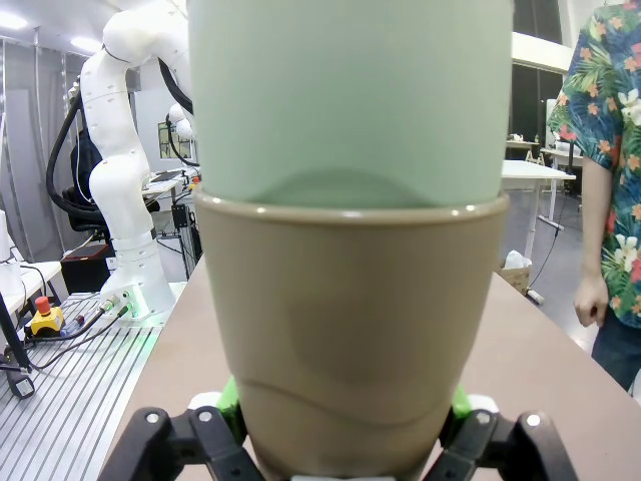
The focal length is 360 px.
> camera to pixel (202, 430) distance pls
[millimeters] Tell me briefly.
The range from the camera to pixel (202, 430) is 87 mm.
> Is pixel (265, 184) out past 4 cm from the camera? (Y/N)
Y
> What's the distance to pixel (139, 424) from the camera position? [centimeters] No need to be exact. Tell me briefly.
The estimated depth of pixel (139, 424) from the camera is 8 cm.
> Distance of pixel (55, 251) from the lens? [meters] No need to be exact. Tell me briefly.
Pixel (55, 251) appears at a camera distance of 3.26 m.
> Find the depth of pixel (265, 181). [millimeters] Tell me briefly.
From the lens, pixel (265, 181) is about 63 mm away.
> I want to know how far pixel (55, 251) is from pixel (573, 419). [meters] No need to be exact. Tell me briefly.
Going straight from pixel (55, 251) to pixel (573, 419) covers 4.43 m.
